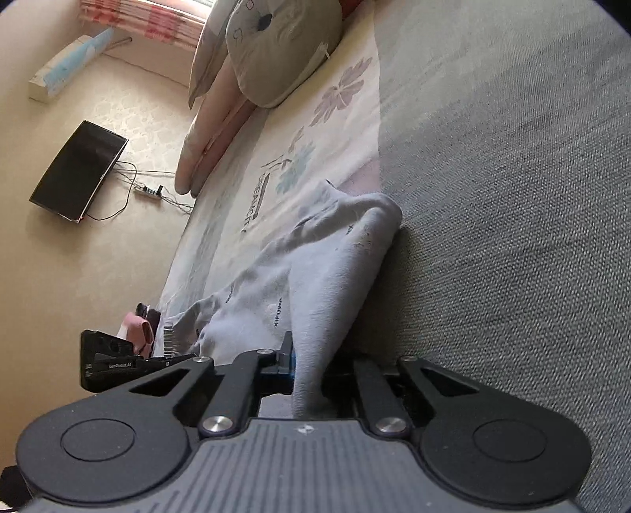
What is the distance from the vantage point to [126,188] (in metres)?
1.701

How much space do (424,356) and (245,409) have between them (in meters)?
0.072

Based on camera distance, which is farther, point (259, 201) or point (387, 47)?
point (259, 201)

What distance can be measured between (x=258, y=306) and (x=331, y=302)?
4.53 inches

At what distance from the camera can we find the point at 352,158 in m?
0.214

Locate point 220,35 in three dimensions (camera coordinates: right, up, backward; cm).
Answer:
(-26.6, 72.7, -66.1)

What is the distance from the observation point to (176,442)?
4.7 cm

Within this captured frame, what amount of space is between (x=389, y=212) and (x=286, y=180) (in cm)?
22.6

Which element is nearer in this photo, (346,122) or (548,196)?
(548,196)

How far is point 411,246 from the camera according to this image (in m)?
0.127

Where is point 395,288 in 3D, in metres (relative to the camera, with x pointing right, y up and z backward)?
(0.039, -0.008, -0.123)

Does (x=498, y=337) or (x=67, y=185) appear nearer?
(x=498, y=337)

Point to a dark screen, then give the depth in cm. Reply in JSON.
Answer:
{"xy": [79, 170], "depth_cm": 142.0}

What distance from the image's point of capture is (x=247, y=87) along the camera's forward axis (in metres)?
0.556

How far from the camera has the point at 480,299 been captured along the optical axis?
0.090m

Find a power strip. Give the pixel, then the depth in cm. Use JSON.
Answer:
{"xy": [148, 190], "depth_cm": 176.2}

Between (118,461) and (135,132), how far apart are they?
8.056 ft

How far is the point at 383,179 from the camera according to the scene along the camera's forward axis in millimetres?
170

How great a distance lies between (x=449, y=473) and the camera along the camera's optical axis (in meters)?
0.039
